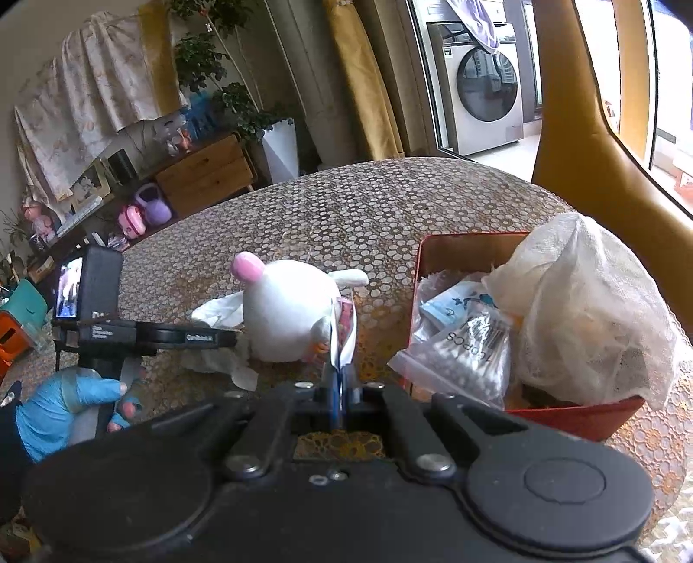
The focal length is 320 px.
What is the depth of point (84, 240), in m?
1.54
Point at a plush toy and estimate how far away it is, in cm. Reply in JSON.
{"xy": [289, 298], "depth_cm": 25.9}
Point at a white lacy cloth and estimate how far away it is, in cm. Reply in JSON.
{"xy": [111, 77], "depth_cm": 111.3}
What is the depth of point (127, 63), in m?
1.11
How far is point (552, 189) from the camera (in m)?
0.60
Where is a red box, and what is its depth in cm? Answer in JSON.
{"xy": [477, 251], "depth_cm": 28.1}
